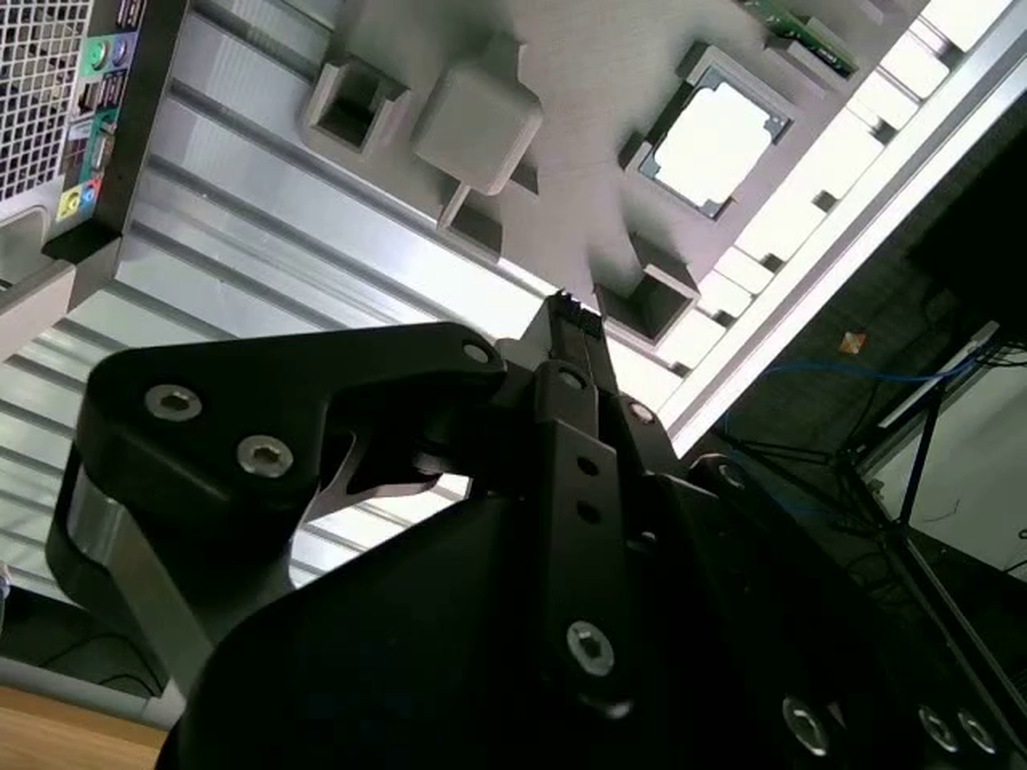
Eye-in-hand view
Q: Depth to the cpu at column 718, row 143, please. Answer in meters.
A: Around 0.29 m.
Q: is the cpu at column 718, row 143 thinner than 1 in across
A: No.
